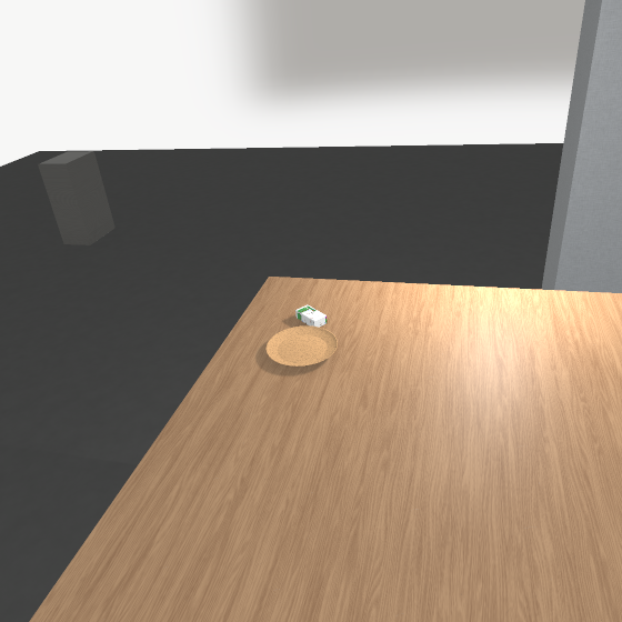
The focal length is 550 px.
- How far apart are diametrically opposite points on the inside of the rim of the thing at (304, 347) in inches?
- 5.8 inches
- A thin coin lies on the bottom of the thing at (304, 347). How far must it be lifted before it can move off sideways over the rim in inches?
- 0.4 inches
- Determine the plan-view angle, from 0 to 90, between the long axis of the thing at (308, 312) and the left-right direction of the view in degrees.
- 52°
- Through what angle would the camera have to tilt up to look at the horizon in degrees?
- 30°
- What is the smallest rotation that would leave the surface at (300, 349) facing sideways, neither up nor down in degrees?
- 90°
